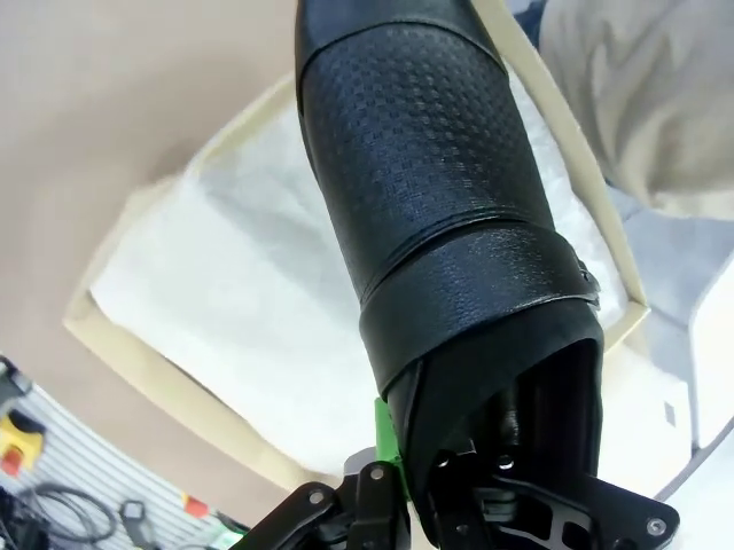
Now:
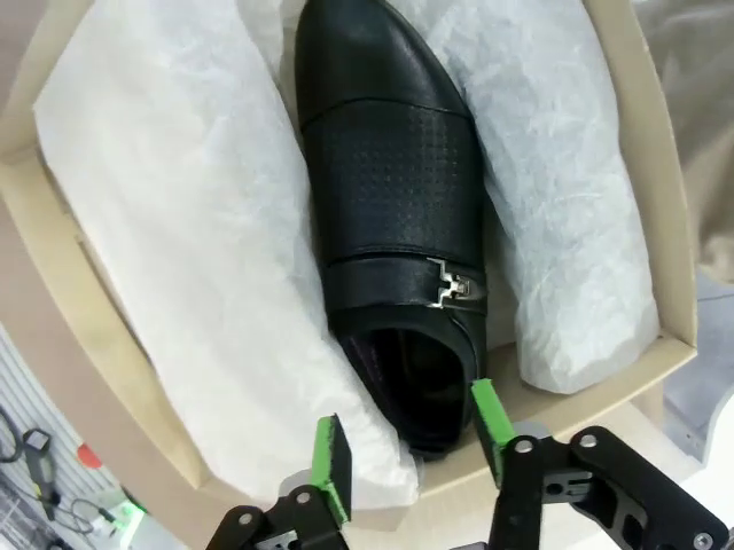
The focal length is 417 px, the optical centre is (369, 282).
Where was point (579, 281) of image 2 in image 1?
hidden
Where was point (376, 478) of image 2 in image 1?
hidden
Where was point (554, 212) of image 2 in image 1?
hidden
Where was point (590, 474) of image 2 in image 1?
on the gripper
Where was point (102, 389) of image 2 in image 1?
[201, 456]
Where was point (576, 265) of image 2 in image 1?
hidden
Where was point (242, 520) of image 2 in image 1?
on the gripper
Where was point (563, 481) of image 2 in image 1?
on the gripper
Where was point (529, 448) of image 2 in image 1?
on the gripper
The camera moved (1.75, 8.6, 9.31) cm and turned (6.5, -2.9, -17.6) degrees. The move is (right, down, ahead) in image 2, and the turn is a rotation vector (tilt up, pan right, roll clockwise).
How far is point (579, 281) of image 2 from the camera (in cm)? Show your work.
Match in image 1: hidden, so can't triangulate
Estimated depth ≈ 21.7 cm
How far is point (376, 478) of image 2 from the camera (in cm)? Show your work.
Match in image 1: hidden, so can't triangulate
Estimated depth ≈ 22.9 cm
